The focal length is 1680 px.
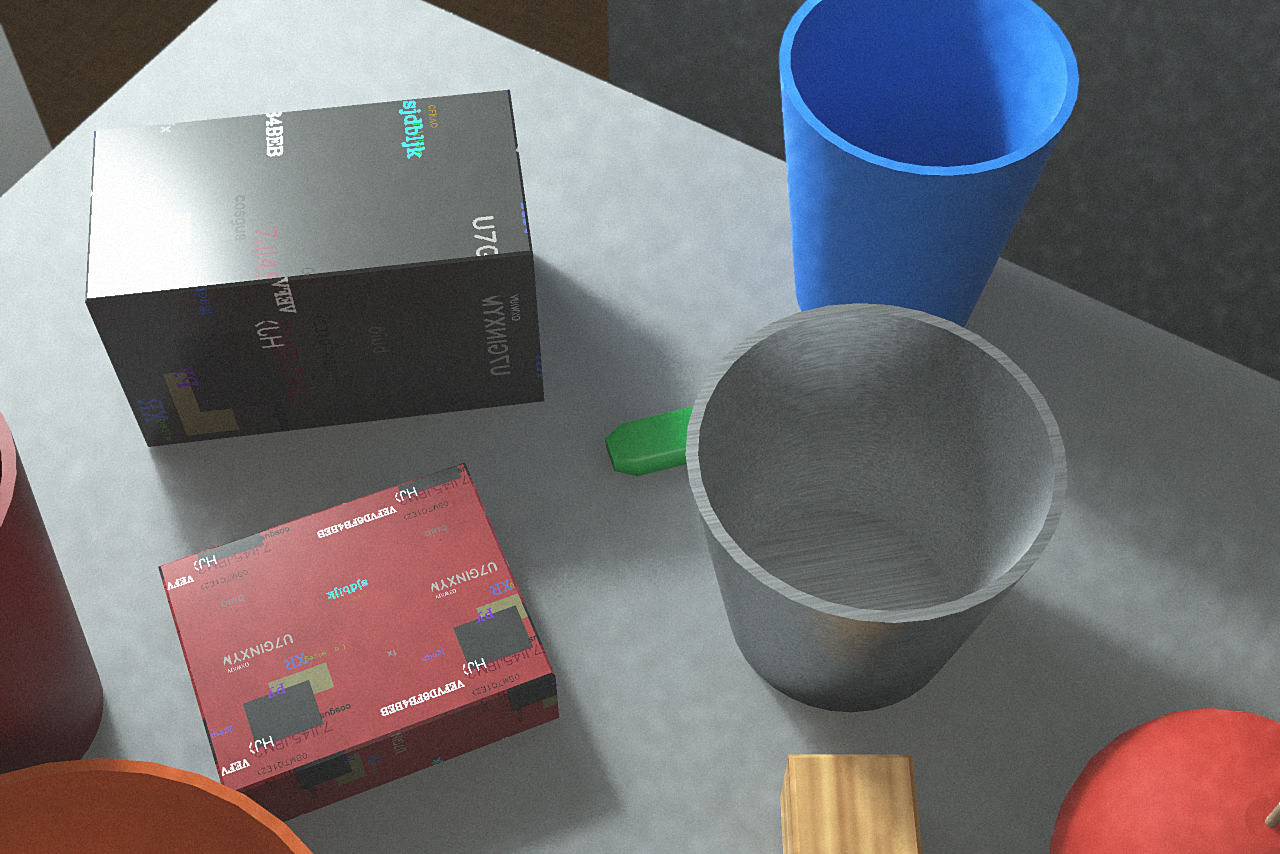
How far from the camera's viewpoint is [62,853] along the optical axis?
0.407m

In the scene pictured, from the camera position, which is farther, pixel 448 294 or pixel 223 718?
pixel 448 294

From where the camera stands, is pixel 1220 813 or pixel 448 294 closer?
pixel 1220 813

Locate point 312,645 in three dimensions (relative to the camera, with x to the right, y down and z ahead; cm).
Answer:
(-8.4, 5.6, 43.2)

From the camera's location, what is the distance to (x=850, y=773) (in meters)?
0.410

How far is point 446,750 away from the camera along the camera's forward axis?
0.438m

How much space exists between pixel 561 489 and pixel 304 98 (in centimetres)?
18.4

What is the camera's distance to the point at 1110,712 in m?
0.452

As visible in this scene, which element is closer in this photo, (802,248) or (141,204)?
(141,204)

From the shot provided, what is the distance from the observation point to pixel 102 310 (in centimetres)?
44.5

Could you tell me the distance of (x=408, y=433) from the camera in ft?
1.648

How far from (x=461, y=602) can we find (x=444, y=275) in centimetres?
8.8

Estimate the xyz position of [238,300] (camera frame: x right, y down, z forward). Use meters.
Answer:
(-0.108, -0.034, 0.449)

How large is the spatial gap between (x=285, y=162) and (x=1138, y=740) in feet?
0.891

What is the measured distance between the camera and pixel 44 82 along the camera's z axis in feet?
6.263

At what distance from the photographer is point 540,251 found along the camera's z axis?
54.2cm
